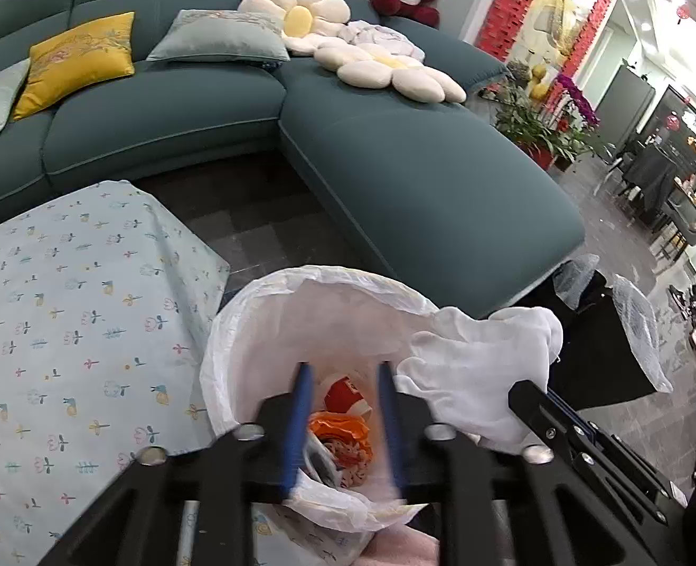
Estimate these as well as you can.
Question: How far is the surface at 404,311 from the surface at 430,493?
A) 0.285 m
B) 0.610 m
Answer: A

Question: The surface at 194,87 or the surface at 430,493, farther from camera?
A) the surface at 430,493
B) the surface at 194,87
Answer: B

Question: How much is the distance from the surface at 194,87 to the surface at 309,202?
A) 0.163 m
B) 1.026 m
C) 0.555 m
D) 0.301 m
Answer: C

